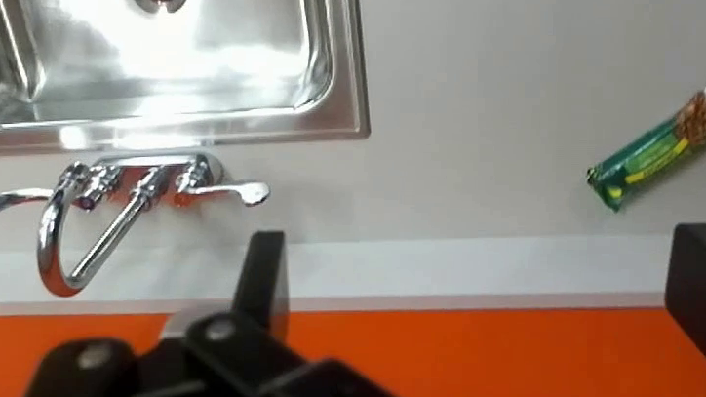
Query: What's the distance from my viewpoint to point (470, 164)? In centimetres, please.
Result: Depth: 74.5 cm.
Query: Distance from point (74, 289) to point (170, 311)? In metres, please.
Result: The distance is about 0.159 m.
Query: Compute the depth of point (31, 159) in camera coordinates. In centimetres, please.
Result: Estimated at 79.6 cm.
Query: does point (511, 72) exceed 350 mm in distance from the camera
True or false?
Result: True
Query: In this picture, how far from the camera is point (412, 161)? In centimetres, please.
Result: It's 75.0 cm away.
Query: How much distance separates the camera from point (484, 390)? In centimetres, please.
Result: Depth: 64.1 cm.
